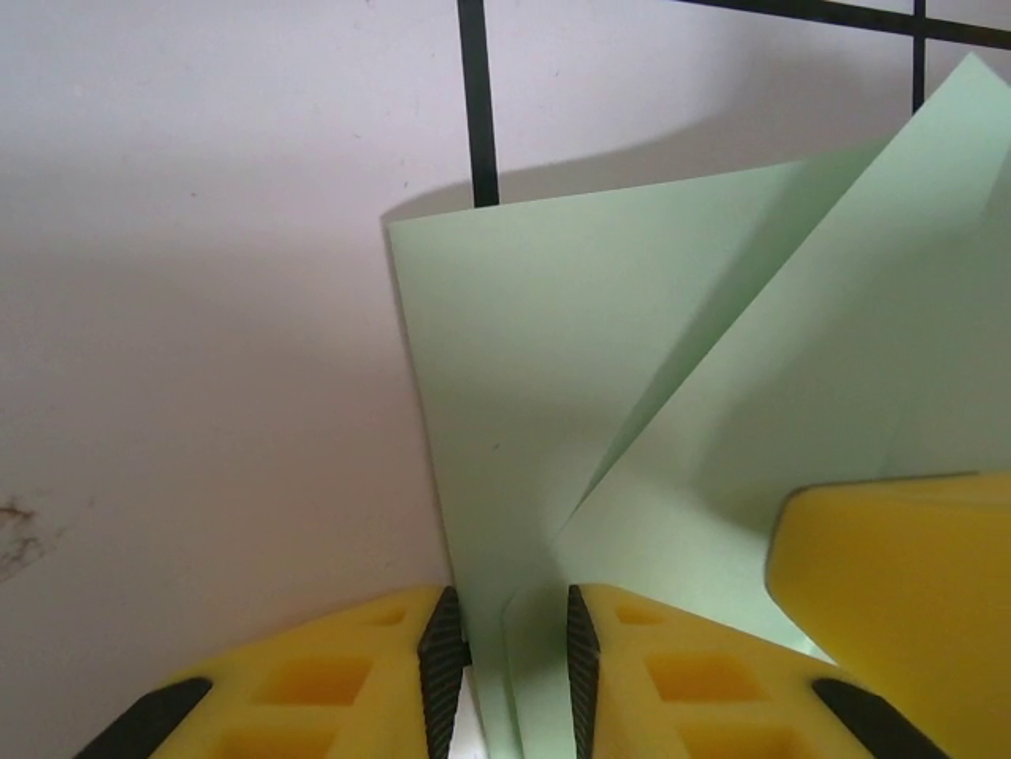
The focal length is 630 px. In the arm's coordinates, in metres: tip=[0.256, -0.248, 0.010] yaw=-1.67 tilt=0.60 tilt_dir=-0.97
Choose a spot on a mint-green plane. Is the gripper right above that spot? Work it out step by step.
Mint-green plane: pixel (632, 381)
Where the gripper would land: (503, 603)
Error right in the image ~ 0.023 m
Error up in the image ~ 0.033 m
Image right, in the arm's axes = (cos(yaw), sin(yaw)) = (cos(-1.67), sin(-1.67)) = (-0.099, -0.995)
Image up, in the arm's axes = (-sin(yaw), cos(yaw)) = (0.995, -0.099)
Move = error right * image right + error up * image up = 0.023 * (-0.099, -0.995) + 0.033 * (0.995, -0.099) = (0.031, -0.026) m
Target = tip + move = (0.256, -0.248) + (0.031, -0.026) = (0.287, -0.274) m
Length of the move = sqrt(0.031**2 + (-0.026)**2) = 0.040 m
Lined up (within 0.02 m)? 0.040 >= 0.02, so no
